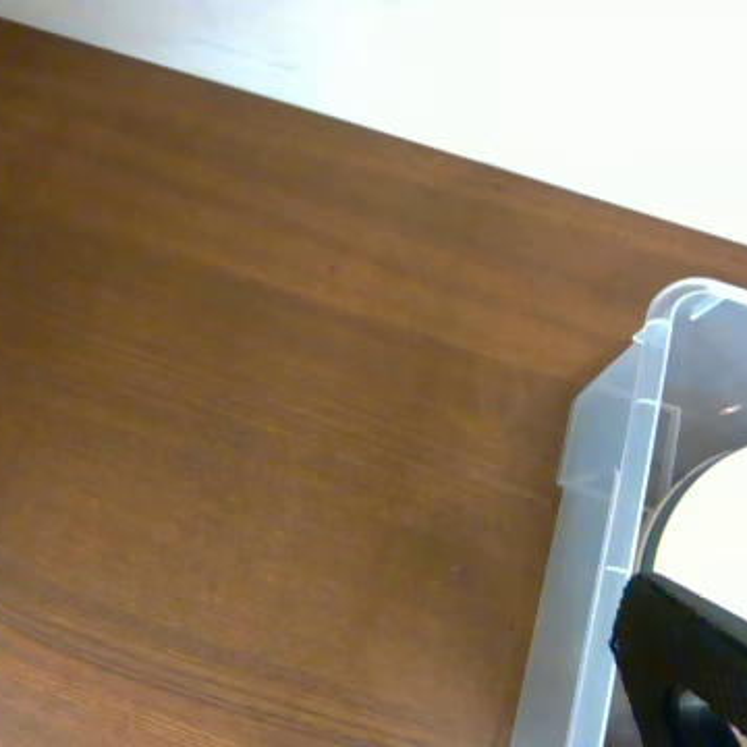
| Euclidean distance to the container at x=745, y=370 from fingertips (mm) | 381 |
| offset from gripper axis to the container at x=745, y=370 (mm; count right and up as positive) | [251, -92] |
